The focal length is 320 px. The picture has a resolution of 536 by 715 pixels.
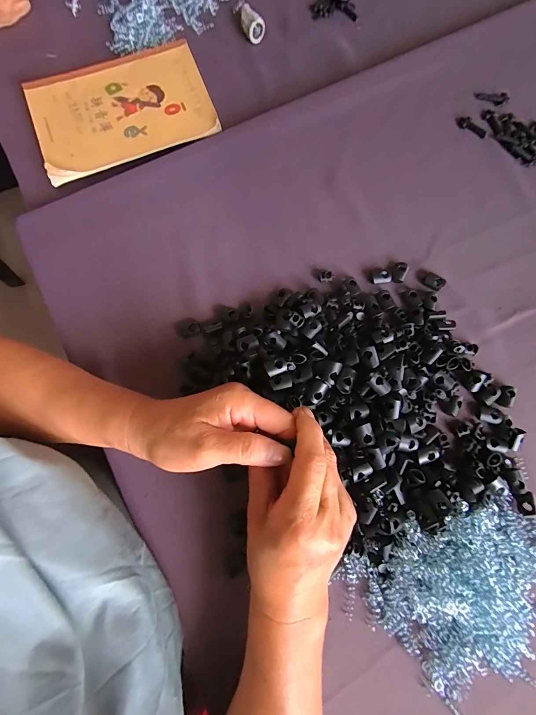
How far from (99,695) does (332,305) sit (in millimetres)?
327

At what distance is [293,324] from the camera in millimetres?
300

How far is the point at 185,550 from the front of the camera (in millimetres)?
293

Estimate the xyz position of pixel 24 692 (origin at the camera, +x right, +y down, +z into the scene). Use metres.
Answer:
(-0.125, 0.173, 0.166)

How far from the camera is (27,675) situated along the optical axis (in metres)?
0.170

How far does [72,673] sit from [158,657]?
6.4cm

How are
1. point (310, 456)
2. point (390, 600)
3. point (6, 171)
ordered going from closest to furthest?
point (310, 456), point (390, 600), point (6, 171)

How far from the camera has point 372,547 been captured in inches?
10.86

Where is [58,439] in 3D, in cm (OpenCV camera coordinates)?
(-17.1, 6.7, 26.2)

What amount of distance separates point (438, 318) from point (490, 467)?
145 mm

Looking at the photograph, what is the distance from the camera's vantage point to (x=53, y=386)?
0.259m

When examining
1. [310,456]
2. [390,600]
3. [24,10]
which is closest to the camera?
[310,456]

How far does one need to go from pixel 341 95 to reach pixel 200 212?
228 mm

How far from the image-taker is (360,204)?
0.364 meters

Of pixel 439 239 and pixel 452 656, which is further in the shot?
pixel 439 239

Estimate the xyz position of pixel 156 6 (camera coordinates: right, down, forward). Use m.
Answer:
(-0.151, -0.474, 0.435)

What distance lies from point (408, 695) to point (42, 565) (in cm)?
30.6

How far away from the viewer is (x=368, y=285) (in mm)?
337

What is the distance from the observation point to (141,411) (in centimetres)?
23.7

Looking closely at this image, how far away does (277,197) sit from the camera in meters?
0.362

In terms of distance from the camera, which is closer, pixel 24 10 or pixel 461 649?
pixel 461 649

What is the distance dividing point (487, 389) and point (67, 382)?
378mm

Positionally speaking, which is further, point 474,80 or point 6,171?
point 6,171
